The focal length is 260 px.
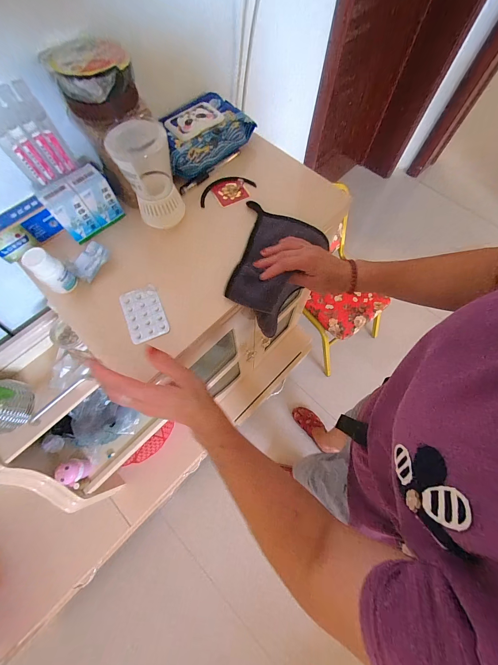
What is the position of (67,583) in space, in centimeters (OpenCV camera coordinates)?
(-54.9, 75.8, 79.8)

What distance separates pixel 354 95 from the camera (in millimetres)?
1040

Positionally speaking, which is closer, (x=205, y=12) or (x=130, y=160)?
(x=130, y=160)

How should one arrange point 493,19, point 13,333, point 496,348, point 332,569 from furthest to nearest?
1. point 493,19
2. point 13,333
3. point 332,569
4. point 496,348

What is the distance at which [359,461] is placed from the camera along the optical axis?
409 millimetres

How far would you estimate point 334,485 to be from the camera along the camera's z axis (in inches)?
21.10

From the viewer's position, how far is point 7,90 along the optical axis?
1.031 ft

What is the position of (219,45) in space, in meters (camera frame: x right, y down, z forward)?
(-0.068, -0.657, 0.605)

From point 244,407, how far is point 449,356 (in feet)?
2.73

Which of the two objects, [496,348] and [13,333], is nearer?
[496,348]

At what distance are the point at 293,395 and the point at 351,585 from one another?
1000 mm

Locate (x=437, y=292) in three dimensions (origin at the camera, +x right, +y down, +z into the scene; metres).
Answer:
(0.258, -0.055, 0.361)

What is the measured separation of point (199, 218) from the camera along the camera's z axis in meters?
0.47

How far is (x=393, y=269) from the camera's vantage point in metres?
0.37

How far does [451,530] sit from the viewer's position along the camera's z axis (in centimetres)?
16.3

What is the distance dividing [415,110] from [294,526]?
1.76 m

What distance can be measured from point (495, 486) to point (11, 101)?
58.9 centimetres

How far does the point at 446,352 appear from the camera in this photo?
0.765ft

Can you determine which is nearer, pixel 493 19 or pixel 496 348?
pixel 496 348

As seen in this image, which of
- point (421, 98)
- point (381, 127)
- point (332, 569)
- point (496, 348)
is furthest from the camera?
point (381, 127)

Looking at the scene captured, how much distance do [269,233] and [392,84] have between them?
3.910ft

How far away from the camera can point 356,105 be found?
43.73 inches

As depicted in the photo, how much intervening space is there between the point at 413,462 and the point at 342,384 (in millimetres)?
1107
